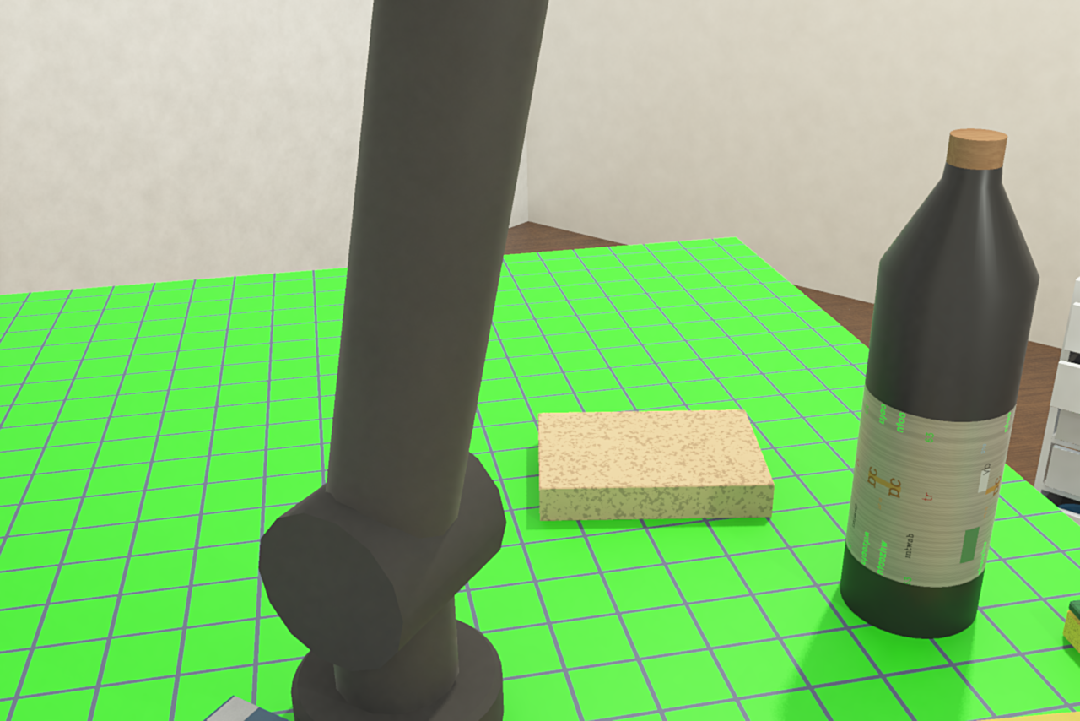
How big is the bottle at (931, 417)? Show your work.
Physical span ≈ 31.6 cm
Edges: (892, 633), (985, 129)
Span in the image = sqrt((985 - 892)^2 + (633 - 129)^2) = 513 px
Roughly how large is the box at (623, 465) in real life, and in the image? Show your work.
Physical span ≈ 17.4 cm
Edges: (539, 467), (765, 463)
Span in the image = sqrt((765 - 539)^2 + (467 - 463)^2) = 226 px
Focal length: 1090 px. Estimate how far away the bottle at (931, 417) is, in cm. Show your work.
Distance = focal length * physical span / span in the image = 1090 * 31.6 / 513 = 67.1 cm
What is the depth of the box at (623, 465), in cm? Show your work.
Distance = focal length * physical span / span in the image = 1090 * 17.4 / 226 = 83.9 cm
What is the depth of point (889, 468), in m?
0.659
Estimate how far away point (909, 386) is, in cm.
63.3
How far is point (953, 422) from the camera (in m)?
0.629
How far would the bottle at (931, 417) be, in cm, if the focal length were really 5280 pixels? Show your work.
Distance = focal length * physical span / span in the image = 5280 * 31.6 / 513 = 325.2 cm
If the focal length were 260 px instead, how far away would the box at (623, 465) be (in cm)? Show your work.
Distance = focal length * physical span / span in the image = 260 * 17.4 / 226 = 20.0 cm
